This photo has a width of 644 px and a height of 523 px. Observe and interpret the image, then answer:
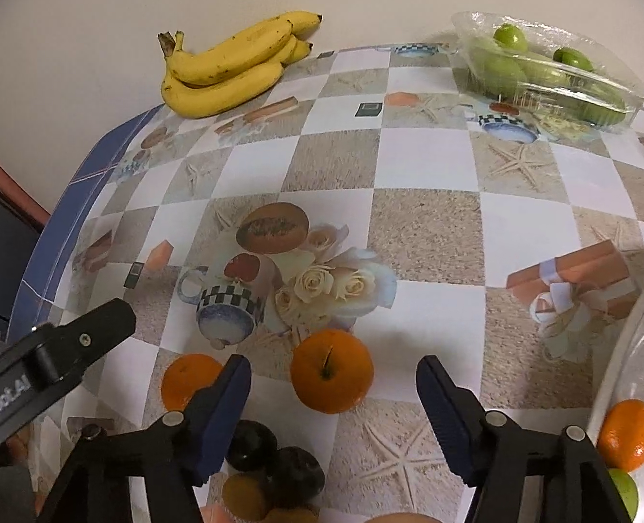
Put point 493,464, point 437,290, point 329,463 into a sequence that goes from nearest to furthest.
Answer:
point 493,464 → point 329,463 → point 437,290

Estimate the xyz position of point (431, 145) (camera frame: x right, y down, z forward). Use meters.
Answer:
(0.076, -0.083, 0.189)

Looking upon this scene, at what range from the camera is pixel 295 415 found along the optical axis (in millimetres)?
136

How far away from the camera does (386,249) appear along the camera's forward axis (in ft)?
0.536

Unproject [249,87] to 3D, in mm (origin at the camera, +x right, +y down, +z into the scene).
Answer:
(-82, -196, 286)

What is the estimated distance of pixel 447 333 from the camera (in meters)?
0.133

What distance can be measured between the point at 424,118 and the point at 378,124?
37mm

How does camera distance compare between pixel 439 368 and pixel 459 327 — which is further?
pixel 459 327

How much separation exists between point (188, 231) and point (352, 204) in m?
0.132

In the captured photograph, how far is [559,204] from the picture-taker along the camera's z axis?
14.2 cm

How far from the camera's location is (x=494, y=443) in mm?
59

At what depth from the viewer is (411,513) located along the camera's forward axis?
96 millimetres

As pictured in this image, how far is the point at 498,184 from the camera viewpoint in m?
0.160

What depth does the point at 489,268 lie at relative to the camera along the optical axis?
0.460ft

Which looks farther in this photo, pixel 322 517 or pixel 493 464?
pixel 322 517

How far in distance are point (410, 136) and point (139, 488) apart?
32.1 cm

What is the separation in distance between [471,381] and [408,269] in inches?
2.64

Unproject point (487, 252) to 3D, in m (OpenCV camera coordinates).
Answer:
(0.090, -0.006, 0.144)

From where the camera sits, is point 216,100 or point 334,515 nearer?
point 334,515

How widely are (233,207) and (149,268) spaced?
8.9cm

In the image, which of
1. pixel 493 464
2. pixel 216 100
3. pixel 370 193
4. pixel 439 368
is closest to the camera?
pixel 493 464

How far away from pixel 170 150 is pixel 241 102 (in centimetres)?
10.1

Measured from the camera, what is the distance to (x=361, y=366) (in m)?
0.117
